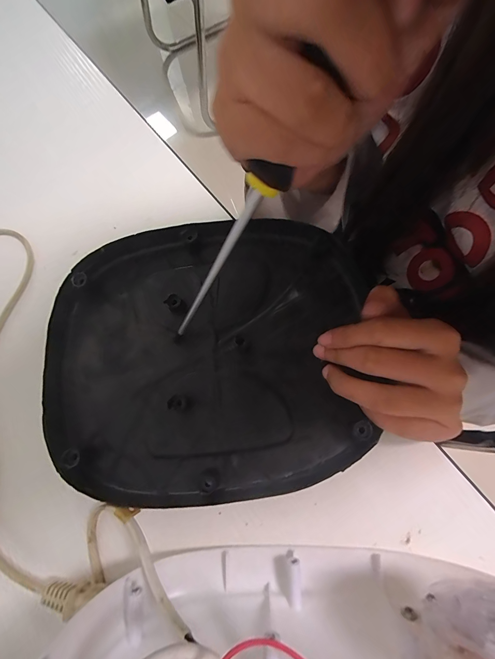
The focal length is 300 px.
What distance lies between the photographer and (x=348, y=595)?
17.1cm

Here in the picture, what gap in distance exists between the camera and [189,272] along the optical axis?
9.20 inches

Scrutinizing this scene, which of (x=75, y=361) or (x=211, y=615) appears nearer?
(x=211, y=615)

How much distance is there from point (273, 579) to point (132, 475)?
10.7cm

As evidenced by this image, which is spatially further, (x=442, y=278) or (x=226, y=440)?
(x=442, y=278)

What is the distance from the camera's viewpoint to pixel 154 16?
122.6 centimetres

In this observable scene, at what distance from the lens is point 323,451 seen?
19.2 cm

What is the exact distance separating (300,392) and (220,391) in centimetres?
5.5

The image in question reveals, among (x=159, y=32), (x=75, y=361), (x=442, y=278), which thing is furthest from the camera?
(x=159, y=32)

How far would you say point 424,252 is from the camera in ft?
0.851

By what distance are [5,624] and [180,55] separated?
1811mm

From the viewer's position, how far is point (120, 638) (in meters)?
0.148

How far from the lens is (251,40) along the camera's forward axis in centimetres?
10.1

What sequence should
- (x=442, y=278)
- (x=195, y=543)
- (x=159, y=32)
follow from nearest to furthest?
(x=195, y=543) → (x=442, y=278) → (x=159, y=32)

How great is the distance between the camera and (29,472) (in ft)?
0.664

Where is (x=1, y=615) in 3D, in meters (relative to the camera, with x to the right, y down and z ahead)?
(-0.151, 0.176, 0.185)

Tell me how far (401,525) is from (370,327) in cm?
12.7

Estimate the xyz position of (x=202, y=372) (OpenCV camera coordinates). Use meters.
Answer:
(-0.032, 0.031, 0.214)

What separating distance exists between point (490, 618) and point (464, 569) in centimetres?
5.6

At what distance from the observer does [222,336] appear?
0.718 ft

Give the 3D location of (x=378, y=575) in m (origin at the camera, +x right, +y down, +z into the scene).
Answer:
(0.076, 0.143, 0.175)

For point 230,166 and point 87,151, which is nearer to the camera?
point 87,151

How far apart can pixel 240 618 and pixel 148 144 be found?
89.8cm
